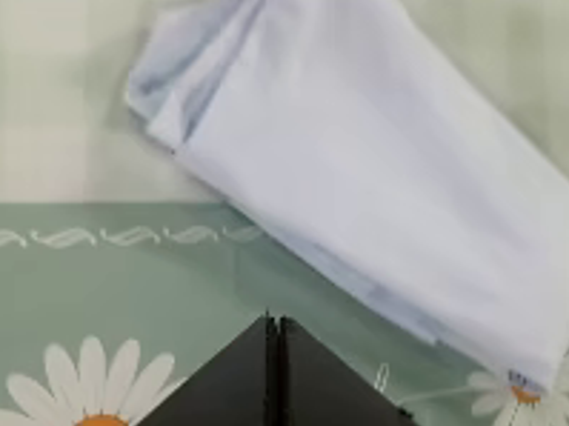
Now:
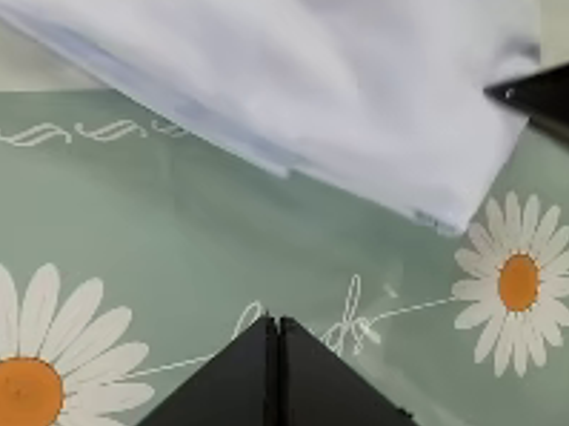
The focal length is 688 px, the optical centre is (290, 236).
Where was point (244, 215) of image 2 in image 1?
[291, 306]
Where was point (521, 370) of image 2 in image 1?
out of view
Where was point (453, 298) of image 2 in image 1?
[469, 389]
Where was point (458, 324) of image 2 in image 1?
[474, 412]
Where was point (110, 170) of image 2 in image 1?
[186, 264]
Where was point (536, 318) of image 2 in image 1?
[545, 410]
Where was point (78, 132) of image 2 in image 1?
[165, 235]
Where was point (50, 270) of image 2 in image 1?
[134, 343]
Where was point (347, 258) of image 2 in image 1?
[376, 347]
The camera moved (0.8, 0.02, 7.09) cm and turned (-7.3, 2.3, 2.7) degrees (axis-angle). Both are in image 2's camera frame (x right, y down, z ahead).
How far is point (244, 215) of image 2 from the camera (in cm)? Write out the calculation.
Match in image 1: (291, 306)
Lens distortion: small
Corrected for the turn = (291, 306) rotated by (7.3, -2.3, -2.7) degrees = (265, 219)
Disparity in x = 265 - 244 = 21 px
Pixels from centre = 265 - 290 = -25 px
Depth = (focal length * move right - pixels from centre * move ahead) / disparity = (688 * 0.8 - (-25) * 7.09) / 21 = (550.4 - (-177.25)) / 21 = 727.65 / 21 = 34.6 cm
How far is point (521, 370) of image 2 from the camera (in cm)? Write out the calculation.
Match in image 1: out of view, so can't triangulate
Estimated depth: about 46.3 cm
